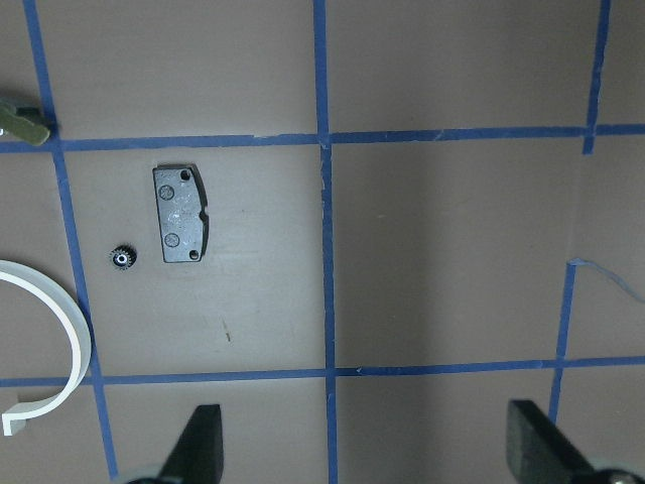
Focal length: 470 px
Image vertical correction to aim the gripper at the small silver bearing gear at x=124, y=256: up
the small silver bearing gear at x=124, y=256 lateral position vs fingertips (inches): left 7.9
